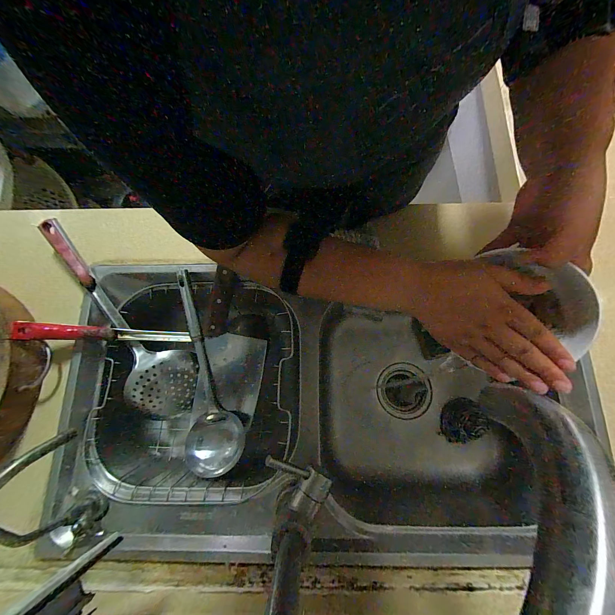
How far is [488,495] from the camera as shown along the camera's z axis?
461 mm

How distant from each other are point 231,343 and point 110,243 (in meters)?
0.25

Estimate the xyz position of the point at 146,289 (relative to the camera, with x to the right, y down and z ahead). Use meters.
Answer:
(-0.262, -0.030, 0.460)

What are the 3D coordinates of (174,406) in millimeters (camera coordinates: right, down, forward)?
(-218, 161, 462)

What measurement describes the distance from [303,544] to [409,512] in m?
0.22

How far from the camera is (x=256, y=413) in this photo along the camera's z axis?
18.26 inches

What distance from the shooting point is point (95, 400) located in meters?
0.42

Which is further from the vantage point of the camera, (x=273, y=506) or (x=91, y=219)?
(x=91, y=219)

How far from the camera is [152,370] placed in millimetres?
434

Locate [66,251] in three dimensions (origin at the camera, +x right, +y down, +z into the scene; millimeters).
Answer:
(-364, -85, 426)

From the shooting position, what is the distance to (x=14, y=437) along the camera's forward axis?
15.59 inches

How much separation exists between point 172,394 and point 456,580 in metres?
0.46

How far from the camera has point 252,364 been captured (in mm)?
466

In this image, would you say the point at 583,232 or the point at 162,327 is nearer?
the point at 583,232

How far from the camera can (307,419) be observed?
42.0cm

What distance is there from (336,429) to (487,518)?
26.4 cm

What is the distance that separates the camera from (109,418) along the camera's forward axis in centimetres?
42.7

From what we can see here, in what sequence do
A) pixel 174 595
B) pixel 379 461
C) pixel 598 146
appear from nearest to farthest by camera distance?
pixel 598 146, pixel 174 595, pixel 379 461

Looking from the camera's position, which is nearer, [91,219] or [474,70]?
[474,70]

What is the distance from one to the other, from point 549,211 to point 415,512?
49.1 centimetres

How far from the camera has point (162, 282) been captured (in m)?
0.47

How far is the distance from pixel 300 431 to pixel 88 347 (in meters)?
0.34

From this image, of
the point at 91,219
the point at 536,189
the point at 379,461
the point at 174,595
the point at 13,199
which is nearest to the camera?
the point at 536,189
